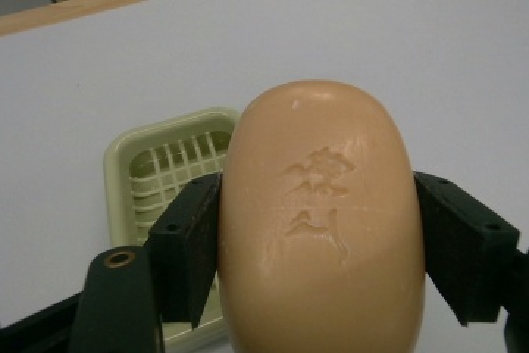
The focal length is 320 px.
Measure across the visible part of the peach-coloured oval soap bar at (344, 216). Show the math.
Real span ≈ 5.1 cm
Edges: (221, 216), (419, 216)
Apparent span = 419 − 221 = 198 px
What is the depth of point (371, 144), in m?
0.08
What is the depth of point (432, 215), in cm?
8.3
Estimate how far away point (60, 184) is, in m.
0.21
